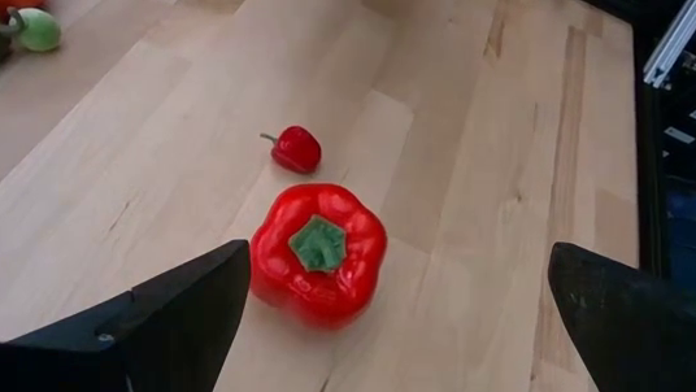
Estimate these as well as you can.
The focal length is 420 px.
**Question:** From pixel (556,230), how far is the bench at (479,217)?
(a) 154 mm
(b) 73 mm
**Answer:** (b)

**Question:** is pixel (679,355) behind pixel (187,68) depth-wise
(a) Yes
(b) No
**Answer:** (b)

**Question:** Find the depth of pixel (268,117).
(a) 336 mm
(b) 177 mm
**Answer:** (a)

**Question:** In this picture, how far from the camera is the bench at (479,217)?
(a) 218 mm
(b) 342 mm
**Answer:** (b)

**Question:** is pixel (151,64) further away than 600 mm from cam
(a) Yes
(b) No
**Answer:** (b)

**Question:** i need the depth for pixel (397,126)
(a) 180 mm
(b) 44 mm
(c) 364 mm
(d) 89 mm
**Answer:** (c)

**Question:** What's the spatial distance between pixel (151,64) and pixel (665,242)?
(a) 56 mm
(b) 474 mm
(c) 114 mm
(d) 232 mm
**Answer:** (b)

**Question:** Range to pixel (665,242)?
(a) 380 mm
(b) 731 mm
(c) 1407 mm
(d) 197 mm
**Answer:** (a)

